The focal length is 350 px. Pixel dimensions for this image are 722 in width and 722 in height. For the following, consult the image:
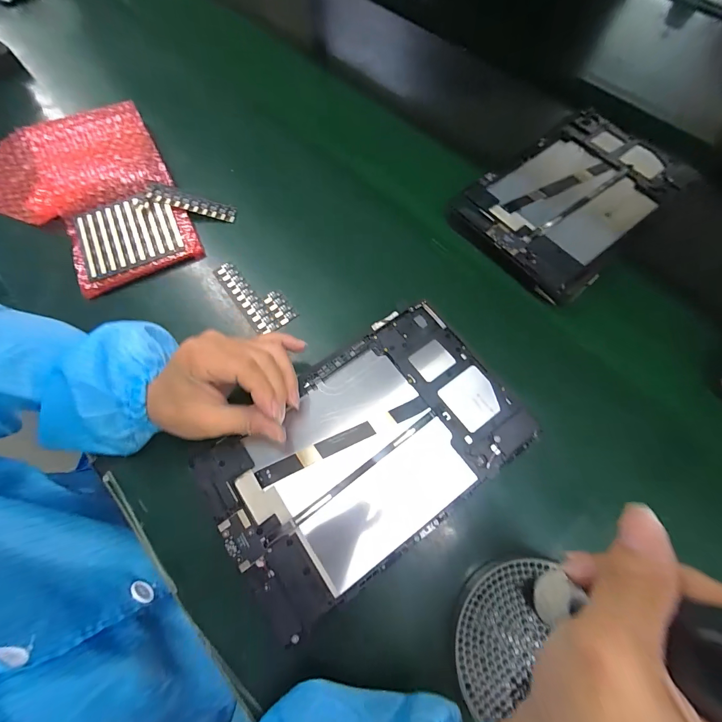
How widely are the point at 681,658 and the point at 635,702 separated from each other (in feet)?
0.071

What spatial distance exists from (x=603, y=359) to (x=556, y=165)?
0.223 m

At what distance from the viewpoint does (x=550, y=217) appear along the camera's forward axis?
360 millimetres

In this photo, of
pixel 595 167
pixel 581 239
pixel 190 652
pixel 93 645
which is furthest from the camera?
pixel 595 167

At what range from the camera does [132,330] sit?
28.0 cm

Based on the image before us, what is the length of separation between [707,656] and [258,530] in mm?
233

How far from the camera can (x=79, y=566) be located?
0.831 ft

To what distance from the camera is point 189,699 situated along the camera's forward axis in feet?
0.892

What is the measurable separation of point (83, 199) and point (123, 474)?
0.301 metres

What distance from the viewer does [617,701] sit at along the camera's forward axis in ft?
0.398

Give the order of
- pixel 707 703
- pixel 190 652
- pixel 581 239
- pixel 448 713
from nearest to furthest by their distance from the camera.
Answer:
1. pixel 707 703
2. pixel 448 713
3. pixel 190 652
4. pixel 581 239

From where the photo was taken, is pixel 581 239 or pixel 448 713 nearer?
pixel 448 713

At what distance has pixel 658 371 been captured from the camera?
0.325 meters

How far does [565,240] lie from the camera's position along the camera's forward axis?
350 millimetres

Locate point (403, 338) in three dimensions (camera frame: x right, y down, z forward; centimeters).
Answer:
(3.7, -2.0, 30.5)

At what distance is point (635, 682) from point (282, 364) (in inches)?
9.28

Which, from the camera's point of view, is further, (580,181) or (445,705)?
(580,181)

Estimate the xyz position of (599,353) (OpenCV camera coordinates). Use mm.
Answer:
(227, -7, 335)

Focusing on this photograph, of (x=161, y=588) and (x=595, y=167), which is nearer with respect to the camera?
(x=161, y=588)

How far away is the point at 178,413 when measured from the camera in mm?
242

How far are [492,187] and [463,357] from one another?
0.205 m

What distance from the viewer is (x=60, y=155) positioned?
1.281 feet

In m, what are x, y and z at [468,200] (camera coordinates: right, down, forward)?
(0.114, -0.170, 0.374)
